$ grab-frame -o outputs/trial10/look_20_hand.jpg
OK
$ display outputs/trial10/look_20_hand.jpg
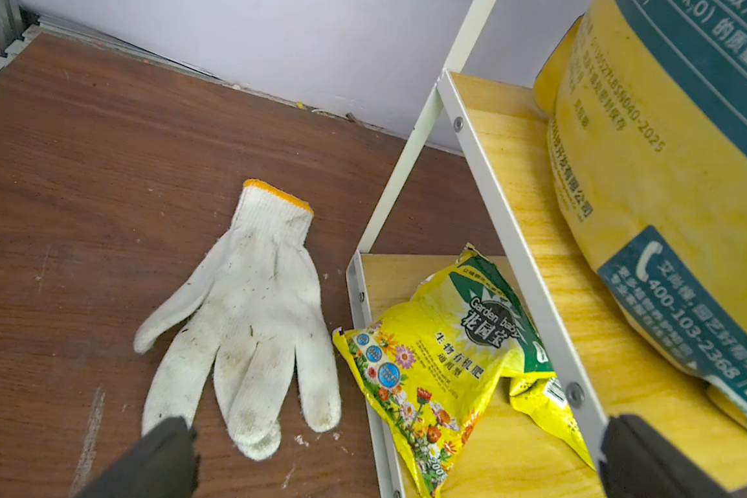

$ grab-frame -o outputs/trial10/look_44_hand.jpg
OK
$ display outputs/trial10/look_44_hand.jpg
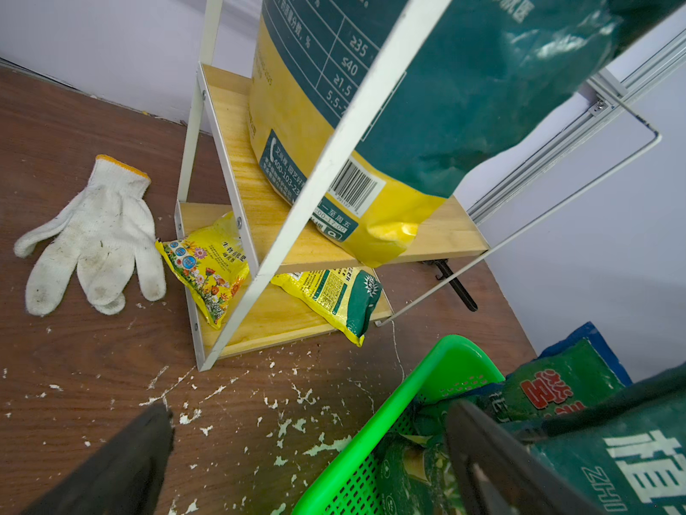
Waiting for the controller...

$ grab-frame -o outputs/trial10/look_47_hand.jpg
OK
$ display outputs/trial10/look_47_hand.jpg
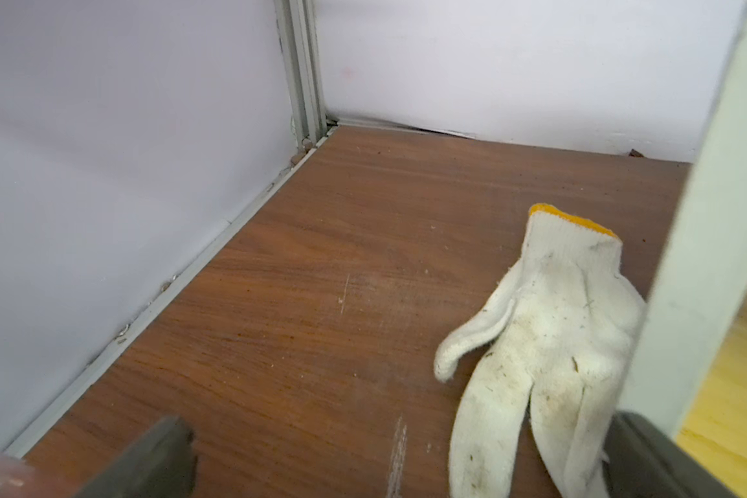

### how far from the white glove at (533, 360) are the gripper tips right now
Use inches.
Around 6.2 inches to the white glove at (533, 360).

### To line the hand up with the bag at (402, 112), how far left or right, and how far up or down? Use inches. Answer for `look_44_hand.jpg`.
It needs 1.6 inches right and 3.3 inches up.

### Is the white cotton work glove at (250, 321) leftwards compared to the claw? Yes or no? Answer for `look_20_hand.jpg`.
yes

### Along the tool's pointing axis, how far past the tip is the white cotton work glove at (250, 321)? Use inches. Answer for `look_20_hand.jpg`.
6.9 inches from the fingertips.

